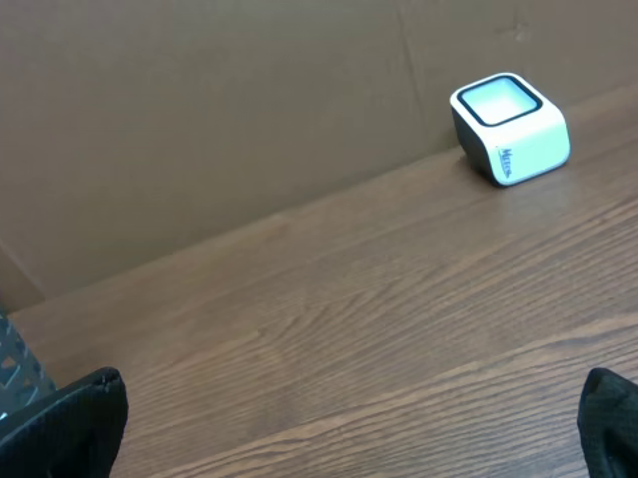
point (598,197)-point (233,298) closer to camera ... point (598,197)
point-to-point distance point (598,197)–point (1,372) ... 51.1cm
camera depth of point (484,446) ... 24.0cm
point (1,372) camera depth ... 31.4cm
